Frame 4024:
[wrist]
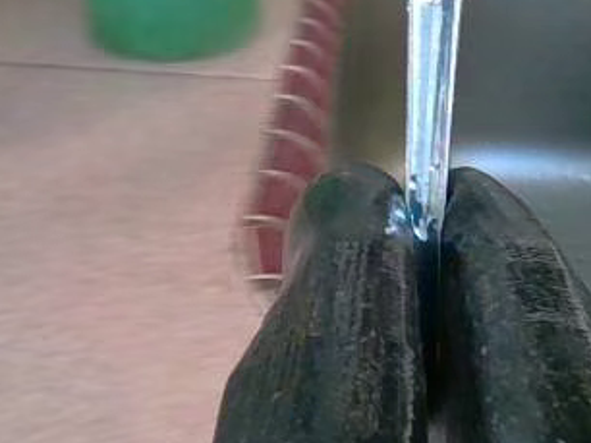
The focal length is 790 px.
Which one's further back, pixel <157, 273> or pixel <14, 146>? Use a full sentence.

Between pixel <157, 273> and pixel <14, 146>, the more distant from the lens is pixel <14, 146>.

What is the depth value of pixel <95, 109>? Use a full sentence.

Pixel <95, 109> lies at roughly 22.9 centimeters from the camera.

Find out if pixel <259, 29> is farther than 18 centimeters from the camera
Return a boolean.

true

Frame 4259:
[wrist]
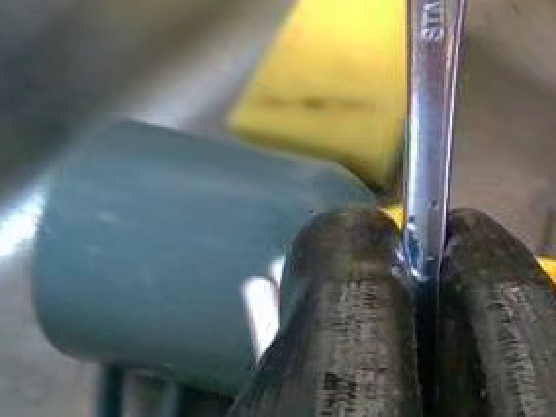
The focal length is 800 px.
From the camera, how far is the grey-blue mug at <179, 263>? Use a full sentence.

Measured from the camera, the grey-blue mug at <179, 263> is 22.6 centimeters away.

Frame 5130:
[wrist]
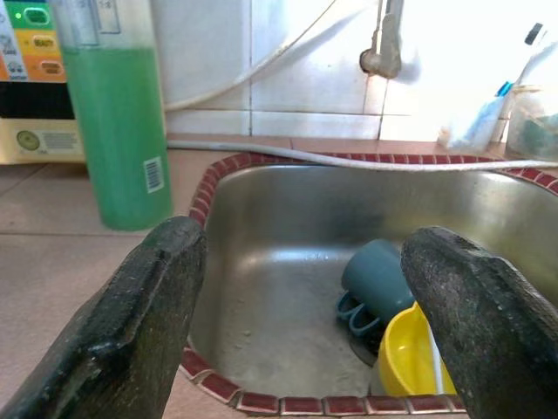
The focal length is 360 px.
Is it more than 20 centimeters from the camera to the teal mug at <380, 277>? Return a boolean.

true

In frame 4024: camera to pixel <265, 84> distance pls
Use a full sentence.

In camera coordinates, pixel <265, 84> has a depth of 24.2 centimeters.

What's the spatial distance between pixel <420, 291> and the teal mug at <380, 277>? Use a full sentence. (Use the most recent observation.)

distance from pixel <420, 291> to the teal mug at <380, 277> is roughly 30.9 centimeters

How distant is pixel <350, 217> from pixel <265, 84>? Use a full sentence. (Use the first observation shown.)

The distance of pixel <265, 84> from pixel <350, 217> is about 16.6 centimeters.

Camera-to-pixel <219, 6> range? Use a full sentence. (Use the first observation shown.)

The z-distance from the camera to pixel <219, 6> is 24.5 centimeters.

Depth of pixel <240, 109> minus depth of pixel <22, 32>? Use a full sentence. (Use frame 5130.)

Behind pixel <22, 32>, at a greater camera distance, sits pixel <240, 109>, by 21.0 centimeters.

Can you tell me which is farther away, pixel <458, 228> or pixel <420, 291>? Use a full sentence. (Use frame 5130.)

Of pixel <458, 228> and pixel <420, 291>, the more remote from the camera is pixel <458, 228>.

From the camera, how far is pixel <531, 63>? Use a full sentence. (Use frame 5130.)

Looking through the camera, pixel <531, 63> is about 48.3 centimeters away.

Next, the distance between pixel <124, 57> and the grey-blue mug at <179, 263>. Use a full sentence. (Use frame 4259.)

distance from pixel <124, 57> to the grey-blue mug at <179, 263> is roughly 12.1 centimeters

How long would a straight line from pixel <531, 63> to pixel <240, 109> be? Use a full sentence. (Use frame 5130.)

The direct distance between pixel <531, 63> and pixel <240, 109> works out to 40.7 centimeters.

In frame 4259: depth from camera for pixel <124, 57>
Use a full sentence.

Pixel <124, 57> sits 31.5 centimeters from the camera.

